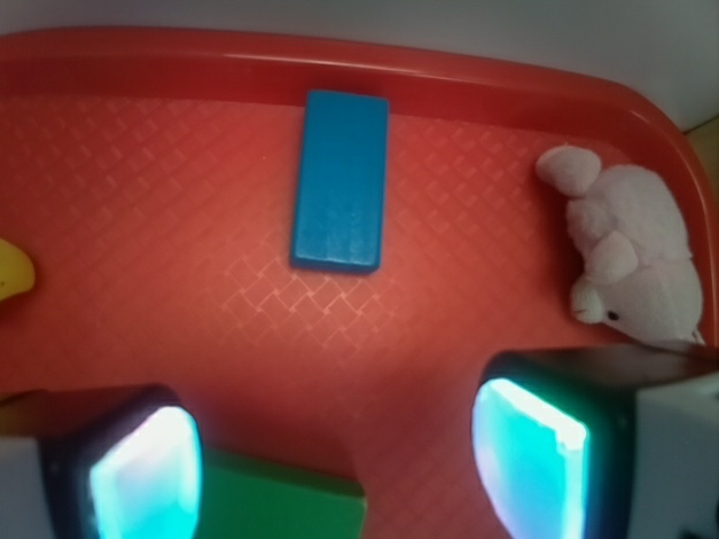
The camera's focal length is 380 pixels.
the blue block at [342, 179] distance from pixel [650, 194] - 10cm
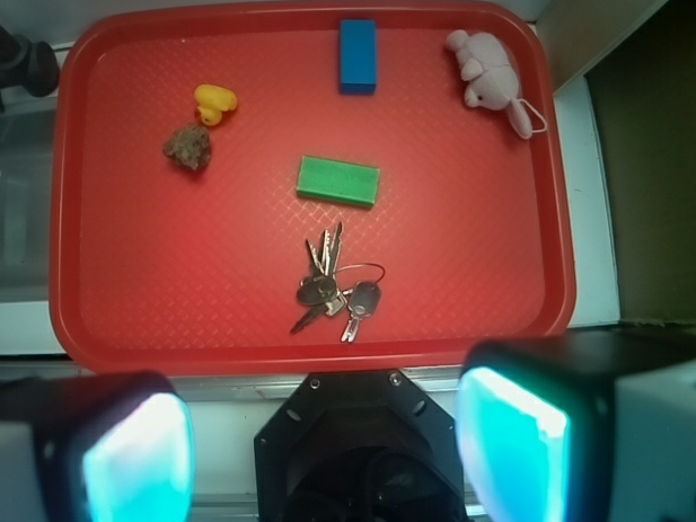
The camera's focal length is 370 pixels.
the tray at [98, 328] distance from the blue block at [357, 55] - 30cm
